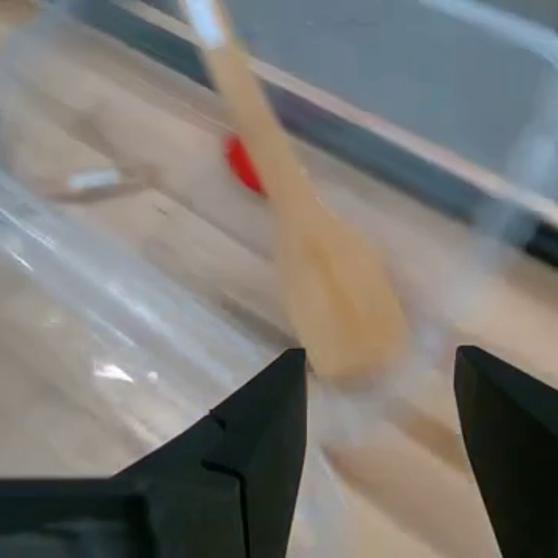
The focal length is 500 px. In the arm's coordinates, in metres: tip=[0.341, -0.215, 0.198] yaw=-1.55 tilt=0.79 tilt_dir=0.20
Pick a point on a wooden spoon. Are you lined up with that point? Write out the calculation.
Wooden spoon: at (299, 233)
Where the gripper would land if it went straight down: (416, 449)
Gap right in the image: about -0.056 m
Gap up in the image: about 0.108 m
Image right, in the arm's axes = (cos(yaw), sin(yaw)) = (cos(-1.55), sin(-1.55)) = (0.021, -1.000)
Image up, in the arm's axes = (-sin(yaw), cos(yaw)) = (1.000, 0.021)
Move = gap right * image right + gap up * image up = -0.056 * (0.021, -1.000) + 0.108 * (1.000, 0.021) = (0.107, 0.058) m
Goal = tip + move = (0.341, -0.215) + (0.107, 0.058) = (0.448, -0.157) m
Length of the move = sqrt(0.107^2 + 0.058^2) = 0.122 m
Lined up (within 0.02 m)? 0.122 >= 0.02, so no
